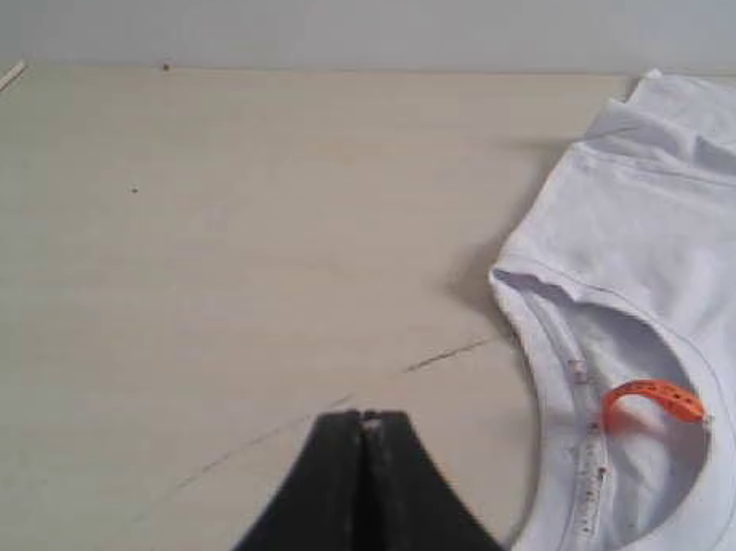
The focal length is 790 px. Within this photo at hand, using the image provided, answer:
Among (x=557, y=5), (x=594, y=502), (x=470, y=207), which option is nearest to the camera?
(x=594, y=502)

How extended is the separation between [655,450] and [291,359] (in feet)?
0.551

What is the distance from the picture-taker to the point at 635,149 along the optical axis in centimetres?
54.0

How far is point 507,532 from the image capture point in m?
0.307

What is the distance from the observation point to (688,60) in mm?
650

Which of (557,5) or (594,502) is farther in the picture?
(557,5)

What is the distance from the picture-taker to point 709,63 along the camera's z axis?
65.1 centimetres

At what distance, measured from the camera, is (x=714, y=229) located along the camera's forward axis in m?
0.468

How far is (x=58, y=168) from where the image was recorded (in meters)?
0.539

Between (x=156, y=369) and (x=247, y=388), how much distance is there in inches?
1.88

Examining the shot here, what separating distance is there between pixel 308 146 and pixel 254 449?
0.907 feet

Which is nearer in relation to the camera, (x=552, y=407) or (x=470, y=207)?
(x=552, y=407)

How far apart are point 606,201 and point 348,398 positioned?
0.758 feet

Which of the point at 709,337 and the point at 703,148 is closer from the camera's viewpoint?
the point at 709,337

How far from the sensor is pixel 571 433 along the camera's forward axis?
0.346 m

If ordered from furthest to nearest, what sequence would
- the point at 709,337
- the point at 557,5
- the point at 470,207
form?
the point at 557,5
the point at 470,207
the point at 709,337

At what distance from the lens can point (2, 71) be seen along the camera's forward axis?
676 mm

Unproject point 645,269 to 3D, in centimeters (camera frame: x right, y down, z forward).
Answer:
(15.3, -0.3, 43.9)

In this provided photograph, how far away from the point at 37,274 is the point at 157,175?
119mm

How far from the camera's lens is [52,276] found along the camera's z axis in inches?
17.33

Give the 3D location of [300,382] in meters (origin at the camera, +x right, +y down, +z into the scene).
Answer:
(-0.032, 0.050, 0.372)

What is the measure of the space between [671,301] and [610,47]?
0.309 meters

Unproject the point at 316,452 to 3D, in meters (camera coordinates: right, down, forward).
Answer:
(-0.007, 0.023, 0.101)
